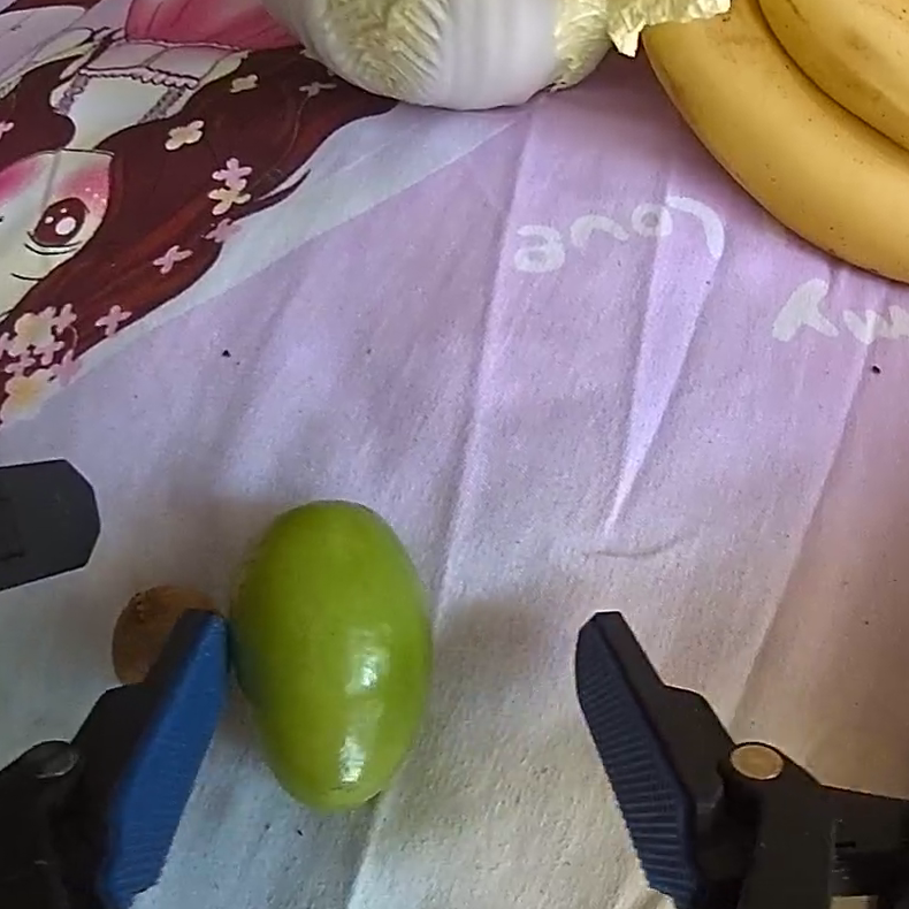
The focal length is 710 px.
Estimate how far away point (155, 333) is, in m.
0.17
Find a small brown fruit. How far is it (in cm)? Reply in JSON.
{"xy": [149, 618], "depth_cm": 12.4}
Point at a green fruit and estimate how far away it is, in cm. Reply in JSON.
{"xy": [327, 618], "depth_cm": 11.1}
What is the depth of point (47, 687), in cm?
13.8
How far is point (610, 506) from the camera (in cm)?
13.6
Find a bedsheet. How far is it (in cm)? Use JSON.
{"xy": [78, 213], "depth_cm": 19.9}
